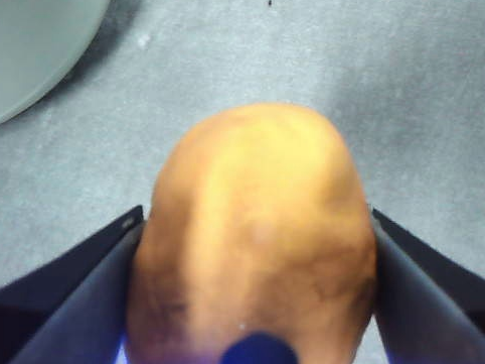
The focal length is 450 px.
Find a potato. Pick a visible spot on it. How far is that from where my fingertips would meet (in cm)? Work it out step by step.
Where the fingertips would meet: pixel (252, 217), depth ≈ 13.4 cm
Potato: pixel (256, 232), depth ≈ 8.9 cm
Forward = object depth - fingertip depth = 8.9 - 13.4 = -4.5 cm
Right of the fingertips ≈ 0.1 cm
Down from the fingertips ≈ -0.6 cm
Straight-line distance = sqrt(forward^2 + right^2 + down^2) = sqrt((-4.5)^2 + 0.1^2 + (-0.6)^2) = 4.5 cm
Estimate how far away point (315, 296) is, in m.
0.09
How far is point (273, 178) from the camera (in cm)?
9.5
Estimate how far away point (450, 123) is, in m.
0.27
